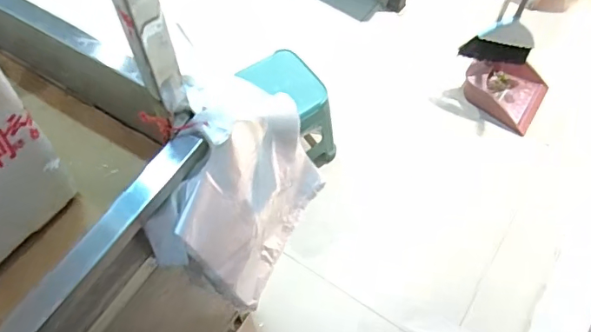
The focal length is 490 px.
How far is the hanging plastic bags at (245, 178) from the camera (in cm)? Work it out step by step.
Edge pixels: (287, 93), (231, 301)
True size ≈ 25.8 cm
Size in pixels = √((287 − 231)² + (301 − 93)²) = 215 px
Depth = focal length × true size / size in pixels = 490 × 25.8 / 215 = 58.8 cm
